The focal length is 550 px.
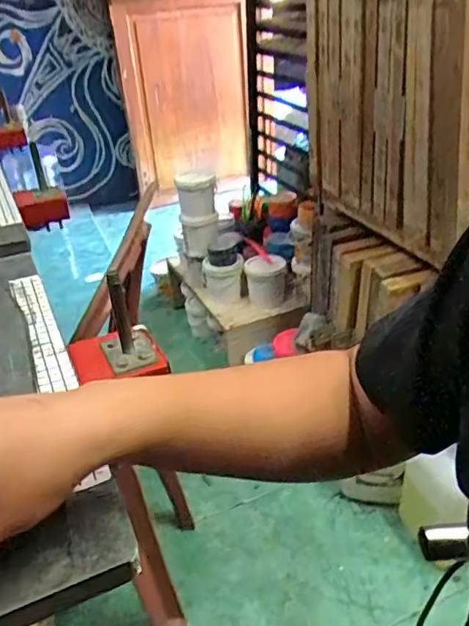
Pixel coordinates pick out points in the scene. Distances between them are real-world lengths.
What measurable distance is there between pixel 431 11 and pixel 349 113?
314 millimetres

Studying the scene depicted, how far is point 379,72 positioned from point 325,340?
61.4cm

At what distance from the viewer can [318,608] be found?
3.638 feet

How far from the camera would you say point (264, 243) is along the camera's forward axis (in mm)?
1723

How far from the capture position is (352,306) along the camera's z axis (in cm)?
128.0

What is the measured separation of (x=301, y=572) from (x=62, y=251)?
188.2 cm

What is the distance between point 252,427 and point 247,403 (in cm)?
1.6

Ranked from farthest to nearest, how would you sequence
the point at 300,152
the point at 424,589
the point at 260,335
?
the point at 300,152 → the point at 260,335 → the point at 424,589

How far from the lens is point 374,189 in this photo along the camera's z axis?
1.179 meters

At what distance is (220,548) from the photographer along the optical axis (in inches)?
47.53

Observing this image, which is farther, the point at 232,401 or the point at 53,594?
the point at 232,401

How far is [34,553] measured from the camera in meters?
0.313

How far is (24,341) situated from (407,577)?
3.280 feet

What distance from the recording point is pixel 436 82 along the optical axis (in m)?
0.918

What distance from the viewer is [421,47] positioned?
93.6cm

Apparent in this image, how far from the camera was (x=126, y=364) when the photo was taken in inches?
19.36

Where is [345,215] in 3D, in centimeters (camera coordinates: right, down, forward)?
(28.5, -24.9, 141.5)

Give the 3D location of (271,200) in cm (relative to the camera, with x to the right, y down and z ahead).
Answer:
(12.4, -38.1, 187.4)

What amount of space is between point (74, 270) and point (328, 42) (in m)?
1.779

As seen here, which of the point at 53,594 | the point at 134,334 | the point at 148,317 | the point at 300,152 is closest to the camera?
the point at 53,594

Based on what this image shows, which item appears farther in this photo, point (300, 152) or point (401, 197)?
point (300, 152)

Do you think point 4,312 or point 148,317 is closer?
point 4,312

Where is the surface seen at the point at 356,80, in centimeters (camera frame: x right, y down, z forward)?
(24.9, -47.3, 112.9)
